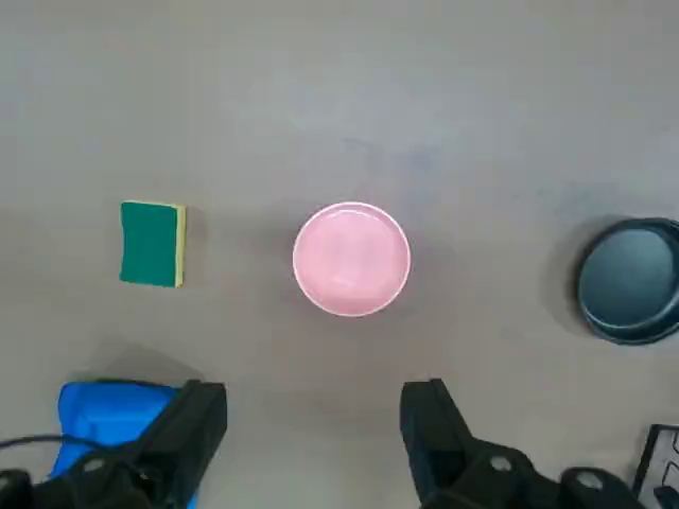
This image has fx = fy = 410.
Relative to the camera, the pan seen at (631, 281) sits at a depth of 0.529m.
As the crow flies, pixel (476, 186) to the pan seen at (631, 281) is 0.242m.
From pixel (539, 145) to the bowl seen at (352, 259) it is 0.266m.
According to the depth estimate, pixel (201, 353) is 0.556m from the camera.
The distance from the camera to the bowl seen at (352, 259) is 0.511m.
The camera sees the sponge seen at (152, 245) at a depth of 0.500m.
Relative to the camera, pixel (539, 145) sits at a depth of 0.496m.
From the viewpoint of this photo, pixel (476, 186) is 0.507m away.
